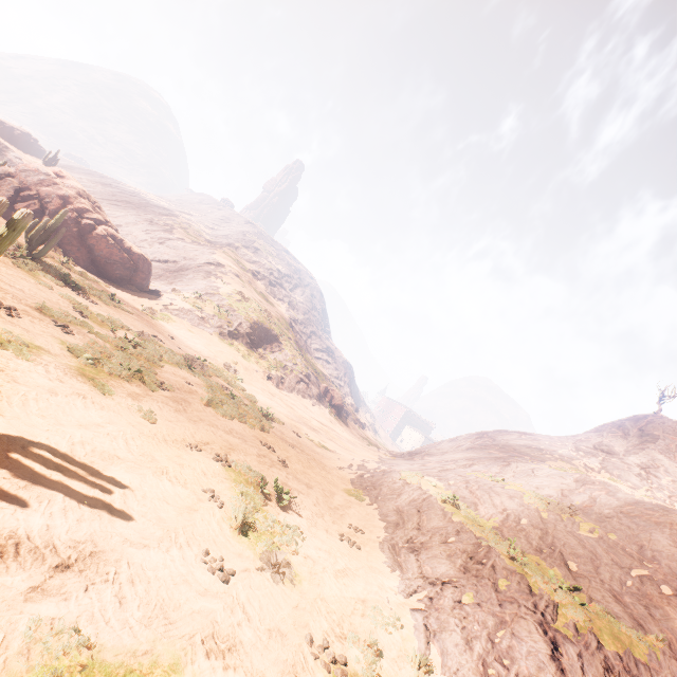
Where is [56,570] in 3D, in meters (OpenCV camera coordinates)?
(-3.35, 2.76, 4.02)

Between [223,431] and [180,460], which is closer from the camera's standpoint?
[180,460]

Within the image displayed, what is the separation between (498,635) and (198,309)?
98.9ft

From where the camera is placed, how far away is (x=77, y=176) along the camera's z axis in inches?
2410

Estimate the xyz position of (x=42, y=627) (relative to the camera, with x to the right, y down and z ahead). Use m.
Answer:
(-2.97, 2.90, 3.40)

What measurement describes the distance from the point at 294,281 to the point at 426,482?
63.4 m

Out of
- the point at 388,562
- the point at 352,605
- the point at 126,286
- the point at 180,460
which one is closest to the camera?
the point at 352,605

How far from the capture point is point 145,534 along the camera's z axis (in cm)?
544

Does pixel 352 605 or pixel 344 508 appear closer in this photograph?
pixel 352 605

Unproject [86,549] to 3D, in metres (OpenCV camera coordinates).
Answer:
(-3.36, 2.81, 4.51)

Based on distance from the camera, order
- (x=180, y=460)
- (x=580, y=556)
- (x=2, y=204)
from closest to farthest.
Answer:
(x=2, y=204), (x=180, y=460), (x=580, y=556)

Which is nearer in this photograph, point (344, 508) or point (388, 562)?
point (388, 562)

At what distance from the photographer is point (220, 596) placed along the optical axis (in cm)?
529

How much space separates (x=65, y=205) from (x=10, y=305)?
62.6 feet

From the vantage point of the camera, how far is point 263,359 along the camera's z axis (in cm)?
3444

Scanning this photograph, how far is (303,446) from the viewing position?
733 inches

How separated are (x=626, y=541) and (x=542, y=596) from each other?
783cm

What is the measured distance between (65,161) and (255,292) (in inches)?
2476

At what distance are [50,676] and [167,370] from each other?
12901 millimetres

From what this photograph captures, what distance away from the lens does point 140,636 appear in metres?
3.95

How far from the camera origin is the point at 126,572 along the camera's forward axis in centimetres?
456

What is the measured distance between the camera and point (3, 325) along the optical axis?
344 inches

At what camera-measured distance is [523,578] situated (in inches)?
368
